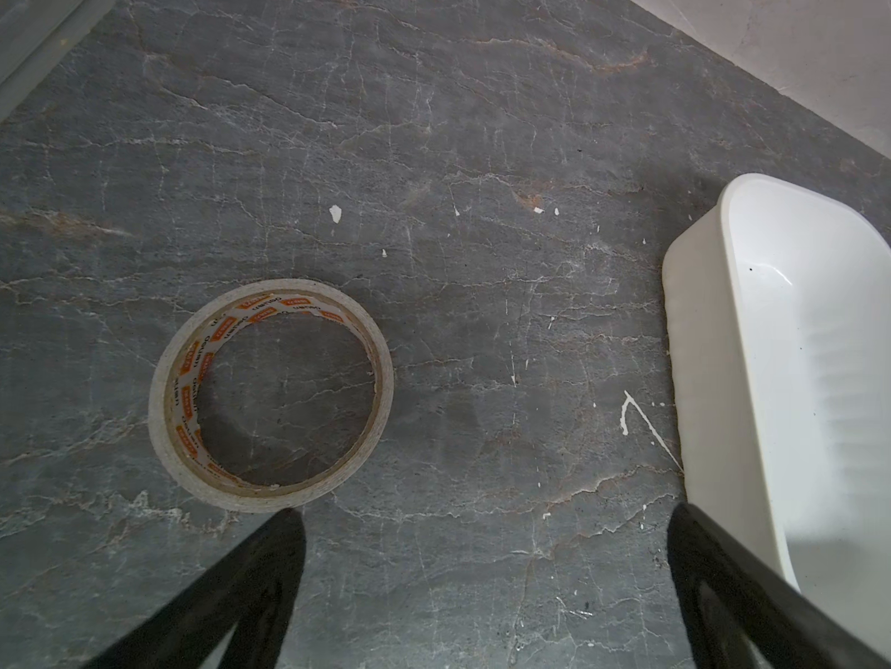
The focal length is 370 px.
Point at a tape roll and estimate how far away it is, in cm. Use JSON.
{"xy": [162, 406], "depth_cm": 14.4}
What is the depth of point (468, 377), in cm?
20.8
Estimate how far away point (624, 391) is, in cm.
23.5
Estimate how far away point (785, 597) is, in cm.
6.4
